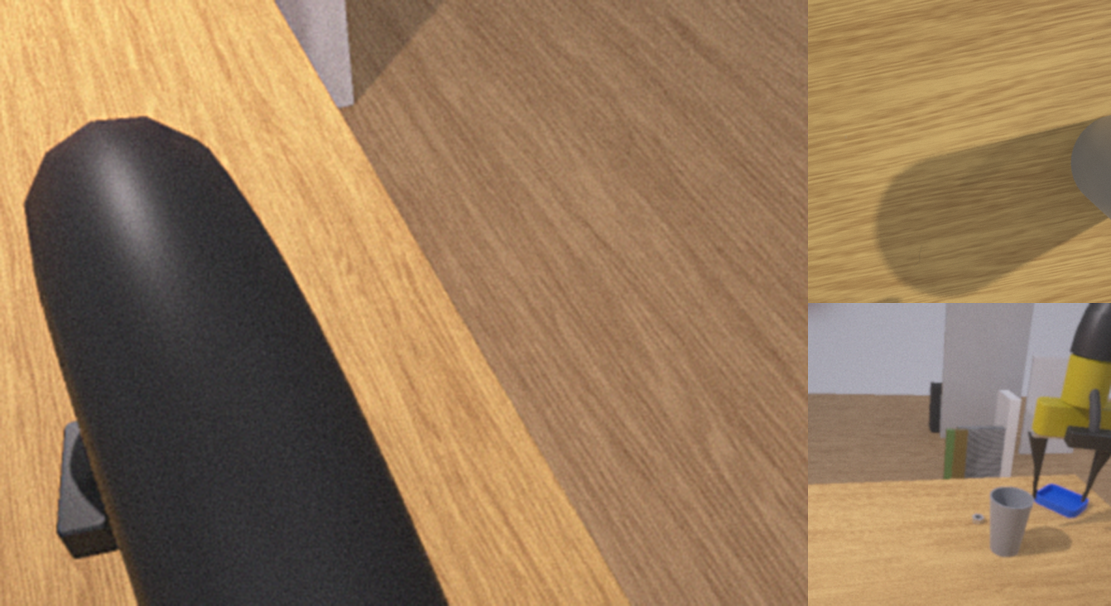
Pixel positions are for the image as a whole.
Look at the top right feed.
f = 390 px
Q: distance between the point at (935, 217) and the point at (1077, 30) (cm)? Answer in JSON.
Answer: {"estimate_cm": 11.5}
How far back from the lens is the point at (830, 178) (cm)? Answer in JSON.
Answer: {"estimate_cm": 19.1}
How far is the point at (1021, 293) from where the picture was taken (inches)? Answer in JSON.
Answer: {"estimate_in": 7.9}
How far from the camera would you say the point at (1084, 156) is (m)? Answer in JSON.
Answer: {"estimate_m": 0.174}
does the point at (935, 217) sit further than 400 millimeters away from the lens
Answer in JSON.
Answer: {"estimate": false}
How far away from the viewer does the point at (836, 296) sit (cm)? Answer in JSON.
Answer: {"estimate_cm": 19.6}
